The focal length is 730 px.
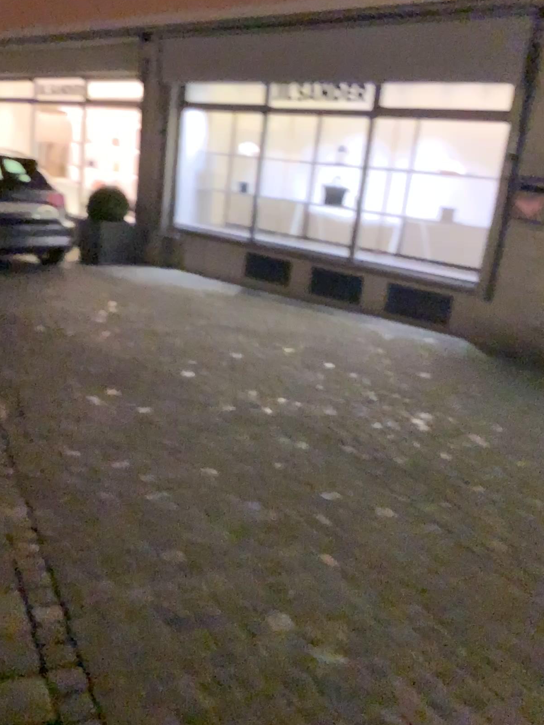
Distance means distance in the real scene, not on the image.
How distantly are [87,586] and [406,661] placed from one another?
106 centimetres

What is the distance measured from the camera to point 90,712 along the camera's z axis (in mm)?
1887

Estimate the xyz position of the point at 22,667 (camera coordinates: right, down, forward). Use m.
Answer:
(-0.69, 0.85, 2.01)

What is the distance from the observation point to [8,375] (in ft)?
15.3

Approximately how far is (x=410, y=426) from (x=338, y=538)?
1.61m

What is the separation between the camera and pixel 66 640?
2146 mm

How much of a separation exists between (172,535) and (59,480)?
0.70 metres

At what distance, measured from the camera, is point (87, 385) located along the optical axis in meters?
4.62

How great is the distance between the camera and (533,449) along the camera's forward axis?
4.18 metres

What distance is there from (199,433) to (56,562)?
151 centimetres

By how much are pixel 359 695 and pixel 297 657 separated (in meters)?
0.22

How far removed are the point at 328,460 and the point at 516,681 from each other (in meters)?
1.74

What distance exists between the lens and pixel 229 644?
7.23ft

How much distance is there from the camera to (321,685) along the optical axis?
2.06 meters

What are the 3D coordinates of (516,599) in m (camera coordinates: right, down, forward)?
(0.86, 0.84, 2.58)

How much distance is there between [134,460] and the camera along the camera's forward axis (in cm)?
355

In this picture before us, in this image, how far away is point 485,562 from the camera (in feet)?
9.31

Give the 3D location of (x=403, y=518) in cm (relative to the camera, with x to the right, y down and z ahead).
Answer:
(57, 68, 318)
